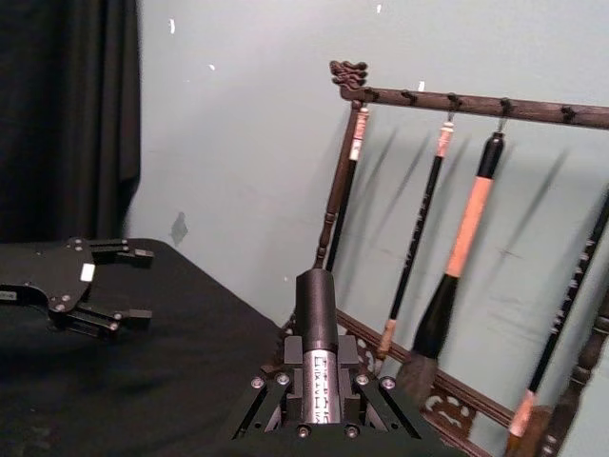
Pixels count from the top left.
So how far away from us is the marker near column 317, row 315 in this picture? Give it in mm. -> 161 mm
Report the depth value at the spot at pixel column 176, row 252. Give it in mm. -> 788 mm
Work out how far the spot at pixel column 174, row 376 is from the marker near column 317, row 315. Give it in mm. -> 320 mm
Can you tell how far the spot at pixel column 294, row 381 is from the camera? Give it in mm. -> 144 mm
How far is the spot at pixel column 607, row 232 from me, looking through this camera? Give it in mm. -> 288 mm
